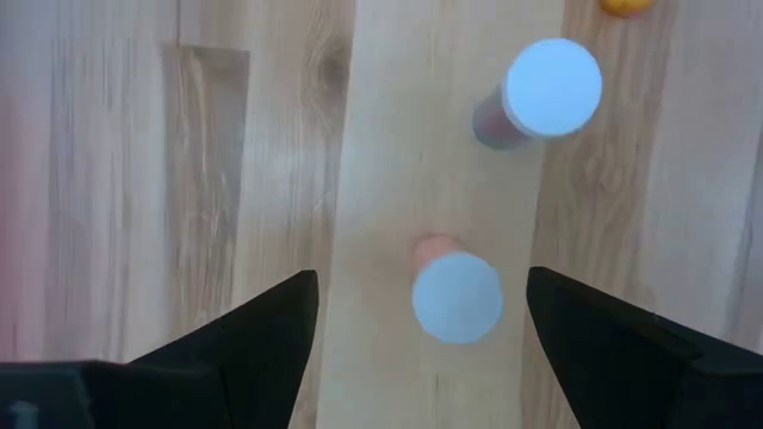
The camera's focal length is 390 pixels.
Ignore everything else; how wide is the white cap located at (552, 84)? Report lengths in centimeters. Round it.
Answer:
About 3 cm
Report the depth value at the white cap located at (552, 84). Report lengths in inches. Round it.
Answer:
About 4 in
